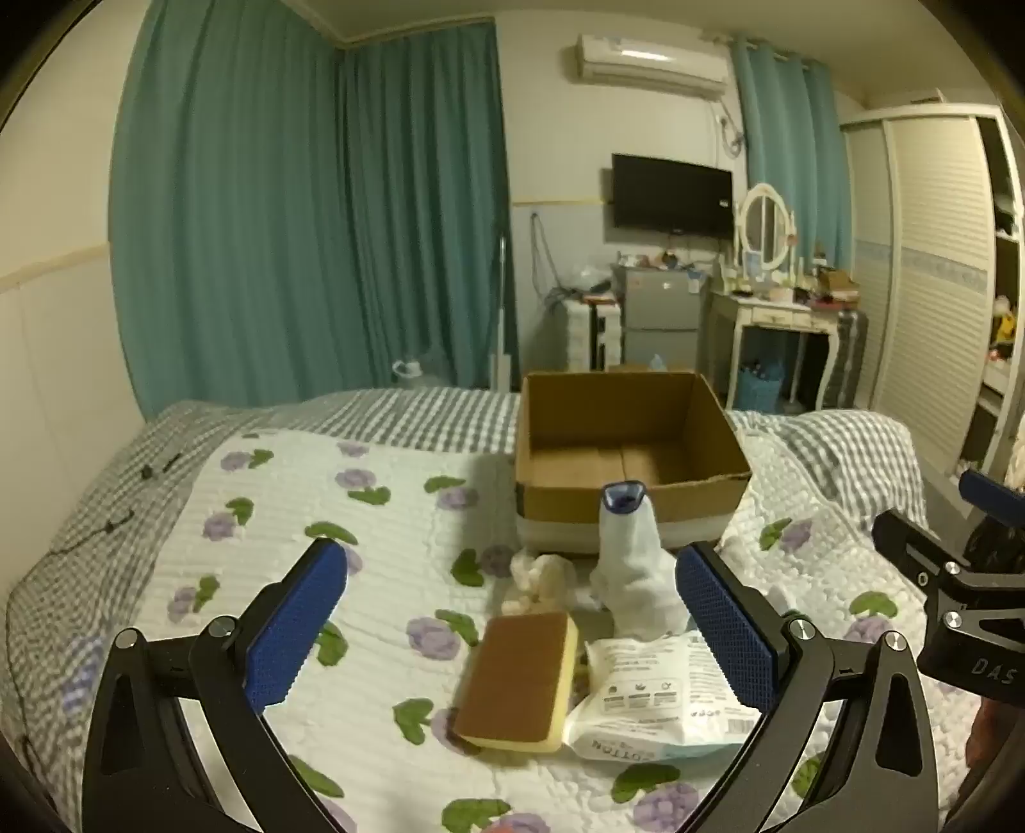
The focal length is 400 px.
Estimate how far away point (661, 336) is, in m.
1.780
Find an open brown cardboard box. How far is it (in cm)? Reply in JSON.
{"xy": [571, 504], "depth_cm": 32.4}
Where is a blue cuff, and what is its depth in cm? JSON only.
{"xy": [624, 498], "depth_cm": 27.5}
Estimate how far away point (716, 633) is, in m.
0.078
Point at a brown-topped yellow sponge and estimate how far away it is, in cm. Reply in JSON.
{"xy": [516, 683], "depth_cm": 22.8}
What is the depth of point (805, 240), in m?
1.671
